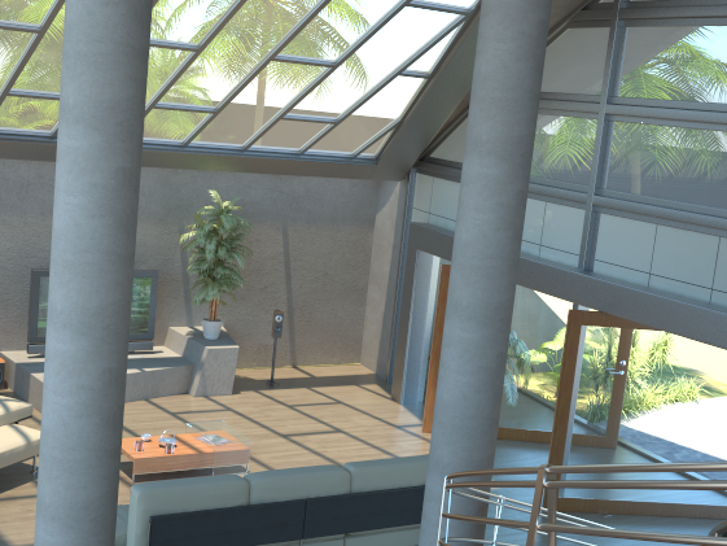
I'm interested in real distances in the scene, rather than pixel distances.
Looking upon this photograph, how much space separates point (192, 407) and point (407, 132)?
4.11 m

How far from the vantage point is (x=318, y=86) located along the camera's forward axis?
1224 centimetres

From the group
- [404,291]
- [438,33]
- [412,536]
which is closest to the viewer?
[412,536]

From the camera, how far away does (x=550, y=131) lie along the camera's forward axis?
39.6ft

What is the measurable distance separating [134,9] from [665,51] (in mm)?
6765

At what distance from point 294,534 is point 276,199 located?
7.38 meters

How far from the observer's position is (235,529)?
8.24m

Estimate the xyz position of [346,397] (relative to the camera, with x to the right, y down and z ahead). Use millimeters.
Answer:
(-215, 1578, 14538)

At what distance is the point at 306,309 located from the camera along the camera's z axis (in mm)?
15831

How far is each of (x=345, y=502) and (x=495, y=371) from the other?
267cm

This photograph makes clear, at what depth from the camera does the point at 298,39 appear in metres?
11.1

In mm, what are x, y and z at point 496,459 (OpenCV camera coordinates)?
(1458, 2042, 12572)

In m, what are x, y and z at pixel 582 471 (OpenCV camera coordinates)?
(0.53, 0.48, 2.81)

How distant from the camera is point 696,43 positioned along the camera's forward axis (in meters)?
10.2

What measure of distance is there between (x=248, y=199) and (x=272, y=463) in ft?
14.9

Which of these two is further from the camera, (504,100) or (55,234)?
(504,100)

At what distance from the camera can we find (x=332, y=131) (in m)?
13.5

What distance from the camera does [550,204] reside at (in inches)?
474

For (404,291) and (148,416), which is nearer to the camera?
(148,416)

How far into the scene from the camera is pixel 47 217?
44.7 ft

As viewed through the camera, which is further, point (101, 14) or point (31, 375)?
point (31, 375)

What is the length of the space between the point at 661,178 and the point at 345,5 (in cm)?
330

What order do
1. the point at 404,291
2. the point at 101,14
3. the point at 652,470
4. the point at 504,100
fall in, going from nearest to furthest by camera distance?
the point at 652,470
the point at 101,14
the point at 504,100
the point at 404,291
